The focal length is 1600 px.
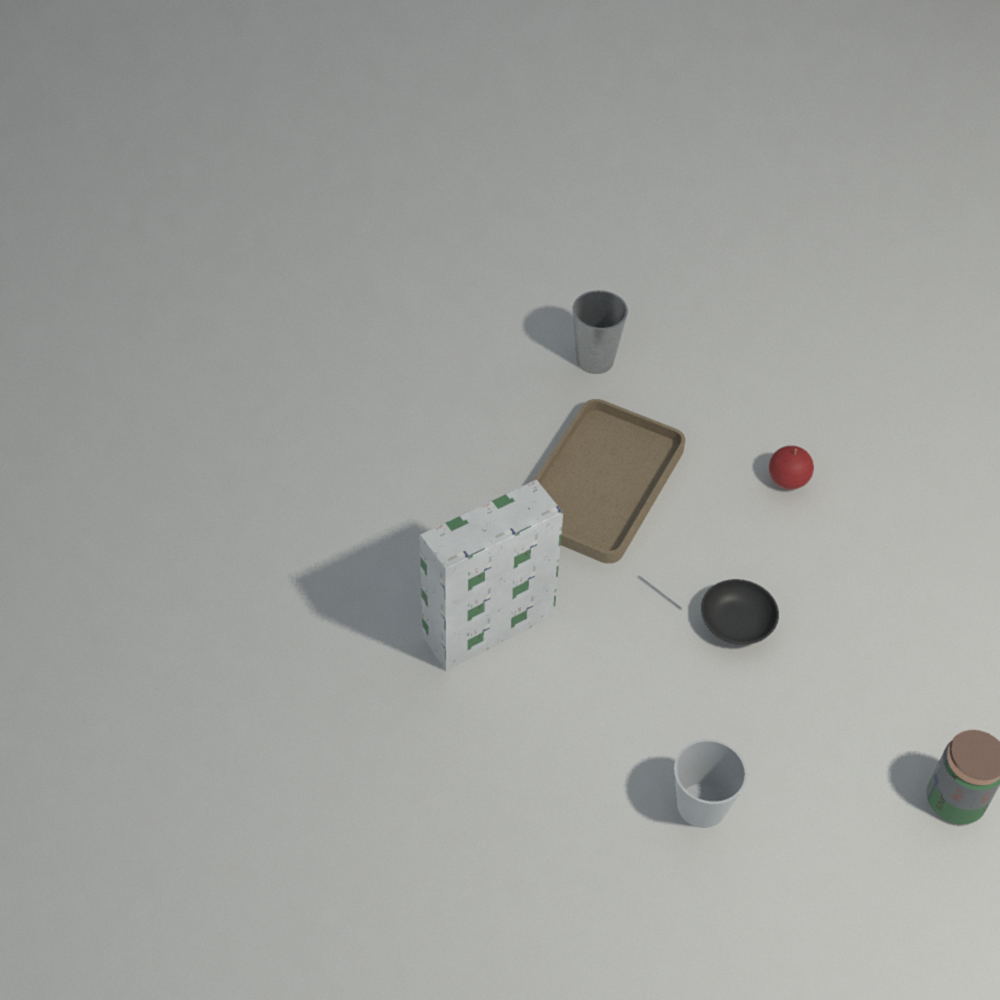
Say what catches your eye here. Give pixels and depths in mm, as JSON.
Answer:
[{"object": "cup", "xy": [708, 781], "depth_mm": 1914}, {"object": "tray", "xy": [608, 476], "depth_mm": 2214}]

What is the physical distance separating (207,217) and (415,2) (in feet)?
2.17

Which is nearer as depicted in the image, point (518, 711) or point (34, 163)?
point (518, 711)

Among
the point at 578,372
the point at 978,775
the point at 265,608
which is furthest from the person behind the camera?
the point at 578,372

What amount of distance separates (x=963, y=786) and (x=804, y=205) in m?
1.10

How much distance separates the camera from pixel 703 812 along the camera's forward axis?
1842mm

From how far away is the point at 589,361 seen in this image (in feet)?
7.60

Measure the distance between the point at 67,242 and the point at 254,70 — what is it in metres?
0.51

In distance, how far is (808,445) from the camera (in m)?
2.26

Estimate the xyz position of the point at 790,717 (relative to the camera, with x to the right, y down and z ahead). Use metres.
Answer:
(0.360, 0.269, 1.984)

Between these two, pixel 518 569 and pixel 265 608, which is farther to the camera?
pixel 265 608

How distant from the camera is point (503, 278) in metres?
2.46

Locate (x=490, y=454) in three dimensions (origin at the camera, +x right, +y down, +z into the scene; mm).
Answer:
(-13, -64, 2238)

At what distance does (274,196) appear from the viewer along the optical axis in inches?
100.99

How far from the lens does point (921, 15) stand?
114.51 inches

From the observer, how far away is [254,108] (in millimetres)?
2702

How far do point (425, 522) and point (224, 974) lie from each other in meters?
0.66

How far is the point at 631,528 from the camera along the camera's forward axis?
2.13 meters
